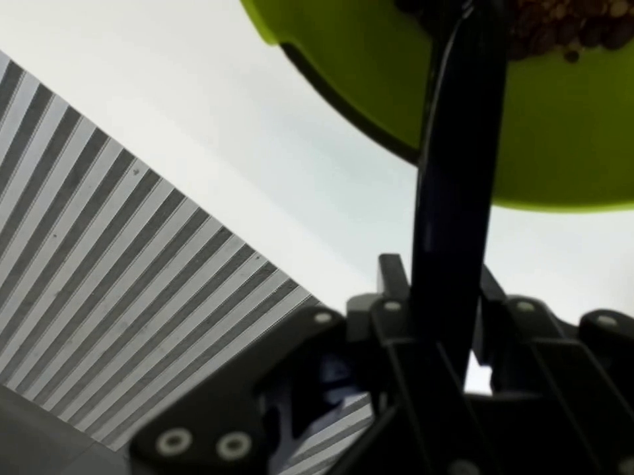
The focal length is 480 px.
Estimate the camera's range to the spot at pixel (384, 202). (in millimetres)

250 millimetres

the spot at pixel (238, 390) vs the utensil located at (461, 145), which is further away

the utensil located at (461, 145)

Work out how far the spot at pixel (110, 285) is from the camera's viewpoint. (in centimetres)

147.7 centimetres

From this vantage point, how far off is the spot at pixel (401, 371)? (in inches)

3.6 inches

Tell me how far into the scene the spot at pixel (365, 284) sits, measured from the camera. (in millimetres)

283 millimetres

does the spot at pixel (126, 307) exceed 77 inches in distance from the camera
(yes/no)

no

